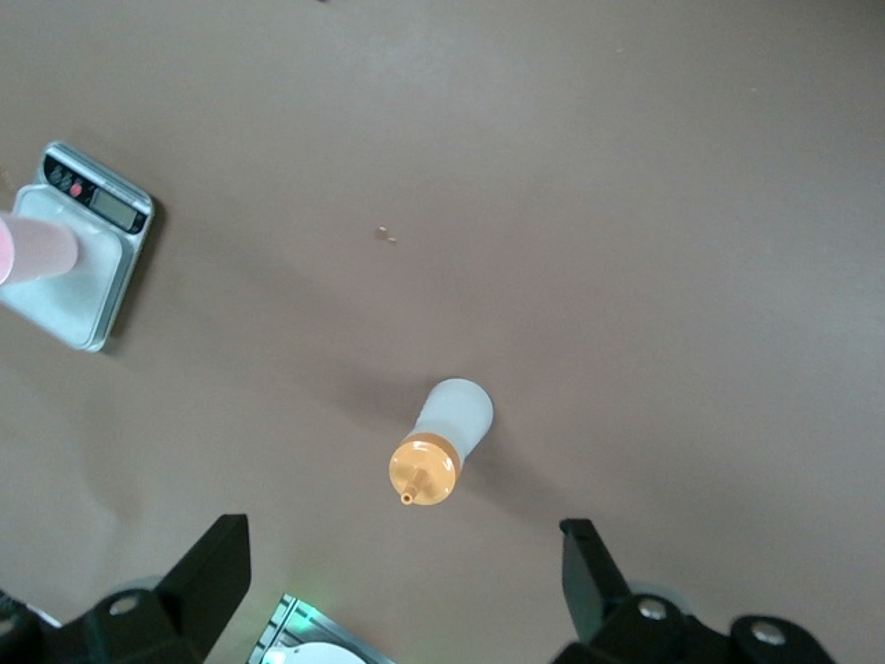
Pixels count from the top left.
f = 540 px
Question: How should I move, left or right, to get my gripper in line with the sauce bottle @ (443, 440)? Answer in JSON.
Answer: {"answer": "right"}

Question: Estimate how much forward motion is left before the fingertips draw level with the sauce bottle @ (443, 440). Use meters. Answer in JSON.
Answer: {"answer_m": 0.254}

